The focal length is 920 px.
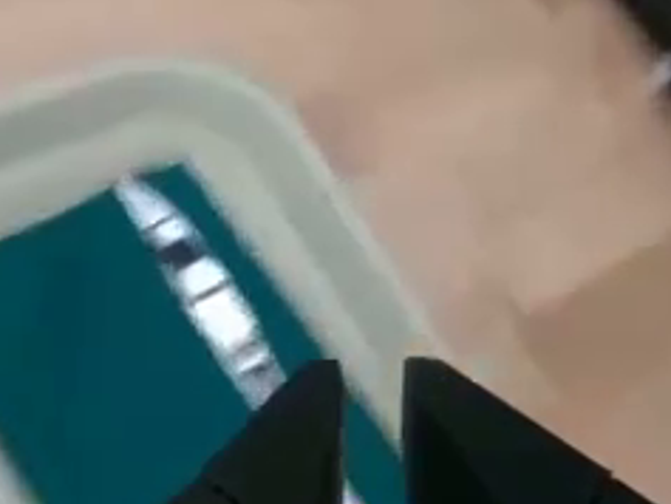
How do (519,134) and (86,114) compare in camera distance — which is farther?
(519,134)

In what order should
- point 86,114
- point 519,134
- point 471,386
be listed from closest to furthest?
point 471,386 < point 86,114 < point 519,134

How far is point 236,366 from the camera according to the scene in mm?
352

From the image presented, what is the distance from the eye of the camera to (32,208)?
36.1 centimetres

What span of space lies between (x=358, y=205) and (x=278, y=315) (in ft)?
0.26

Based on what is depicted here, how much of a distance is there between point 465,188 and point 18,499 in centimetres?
25.5

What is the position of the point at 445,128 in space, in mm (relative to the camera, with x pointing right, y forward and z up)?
(55, 471, 62)

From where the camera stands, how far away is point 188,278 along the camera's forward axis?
1.182ft

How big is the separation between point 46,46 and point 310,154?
130mm

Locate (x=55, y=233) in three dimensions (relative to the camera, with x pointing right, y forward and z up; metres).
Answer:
(-0.108, 0.345, 0.007)

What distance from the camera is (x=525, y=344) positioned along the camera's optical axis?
1.375 feet

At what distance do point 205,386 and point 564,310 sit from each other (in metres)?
0.18

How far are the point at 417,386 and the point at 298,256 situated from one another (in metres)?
0.30

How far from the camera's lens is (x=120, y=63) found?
417mm

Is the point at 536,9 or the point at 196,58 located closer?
the point at 196,58

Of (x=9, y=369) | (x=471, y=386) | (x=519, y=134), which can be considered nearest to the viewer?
(x=471, y=386)

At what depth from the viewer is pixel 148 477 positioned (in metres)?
0.32

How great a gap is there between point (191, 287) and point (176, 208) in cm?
3.7

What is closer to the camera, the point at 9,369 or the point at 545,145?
the point at 9,369

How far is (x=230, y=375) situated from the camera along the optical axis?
0.35m

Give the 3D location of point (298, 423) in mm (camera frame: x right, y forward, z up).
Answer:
(-4, 87, -16)

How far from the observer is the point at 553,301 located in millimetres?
437

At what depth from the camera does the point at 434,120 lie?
47.1cm
